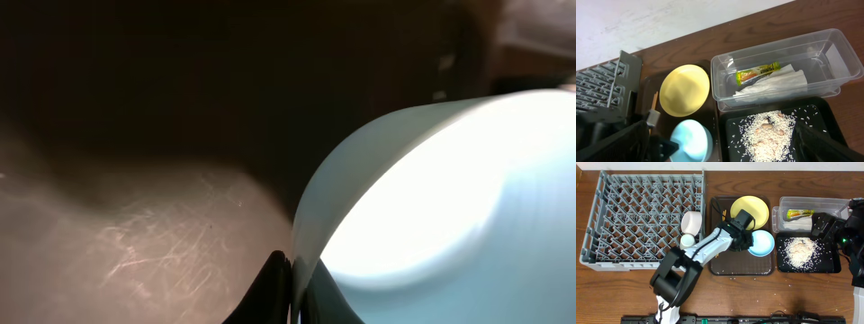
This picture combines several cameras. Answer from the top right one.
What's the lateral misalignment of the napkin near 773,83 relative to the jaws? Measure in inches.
right: 6.0 in
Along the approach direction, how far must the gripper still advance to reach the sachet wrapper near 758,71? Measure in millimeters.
330 mm
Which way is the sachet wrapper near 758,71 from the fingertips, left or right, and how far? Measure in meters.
right: 0.116 m
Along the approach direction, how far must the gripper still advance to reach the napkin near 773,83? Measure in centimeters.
29.7 cm
